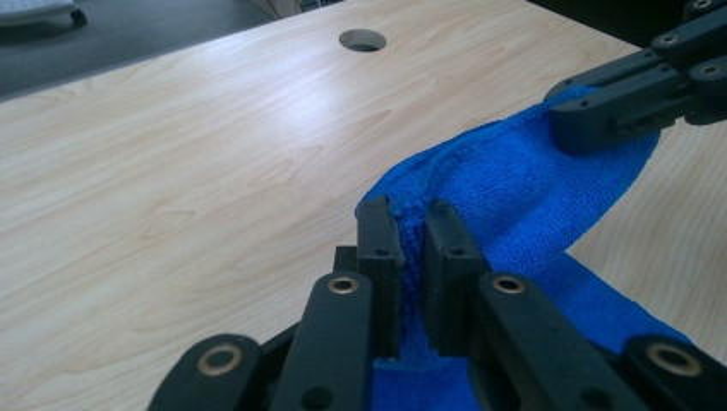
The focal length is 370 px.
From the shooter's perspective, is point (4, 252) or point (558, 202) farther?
point (4, 252)

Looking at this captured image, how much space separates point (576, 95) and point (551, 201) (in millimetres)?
45

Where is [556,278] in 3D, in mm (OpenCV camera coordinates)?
(105, 40, 203)

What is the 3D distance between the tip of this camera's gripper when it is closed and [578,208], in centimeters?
6.9

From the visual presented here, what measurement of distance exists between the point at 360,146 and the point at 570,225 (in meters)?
0.176

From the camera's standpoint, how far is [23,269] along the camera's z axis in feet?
0.649

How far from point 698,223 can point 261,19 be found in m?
1.720

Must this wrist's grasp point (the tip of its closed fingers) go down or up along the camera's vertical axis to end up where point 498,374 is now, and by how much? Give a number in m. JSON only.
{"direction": "down", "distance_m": 0.018}

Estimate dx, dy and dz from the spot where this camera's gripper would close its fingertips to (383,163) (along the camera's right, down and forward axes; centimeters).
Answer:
(0.4, -3.8, 15.5)

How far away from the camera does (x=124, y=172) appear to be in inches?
9.69

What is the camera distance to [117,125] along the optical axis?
275mm

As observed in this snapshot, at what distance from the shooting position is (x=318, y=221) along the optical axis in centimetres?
23.2

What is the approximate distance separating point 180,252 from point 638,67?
0.764 feet

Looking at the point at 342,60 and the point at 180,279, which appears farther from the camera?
the point at 342,60

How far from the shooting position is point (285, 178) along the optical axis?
0.253m

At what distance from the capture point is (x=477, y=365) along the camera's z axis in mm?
61

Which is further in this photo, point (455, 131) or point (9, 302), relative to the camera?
point (455, 131)

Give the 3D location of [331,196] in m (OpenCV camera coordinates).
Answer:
(-0.021, -0.006, 0.246)

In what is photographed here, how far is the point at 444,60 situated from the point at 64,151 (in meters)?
0.326

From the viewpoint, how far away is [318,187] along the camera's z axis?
250mm

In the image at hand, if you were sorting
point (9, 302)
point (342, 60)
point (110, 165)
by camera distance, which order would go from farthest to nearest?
point (342, 60), point (110, 165), point (9, 302)

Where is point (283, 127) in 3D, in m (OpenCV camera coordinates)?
(-0.062, -0.060, 0.286)

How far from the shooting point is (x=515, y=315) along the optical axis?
5.1 cm

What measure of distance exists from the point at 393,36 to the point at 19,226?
349 mm

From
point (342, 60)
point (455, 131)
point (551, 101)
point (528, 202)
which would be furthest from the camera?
point (342, 60)

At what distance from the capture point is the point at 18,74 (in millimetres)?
1238

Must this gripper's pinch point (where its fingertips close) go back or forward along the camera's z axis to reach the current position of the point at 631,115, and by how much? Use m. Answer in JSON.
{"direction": "forward", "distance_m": 0.018}
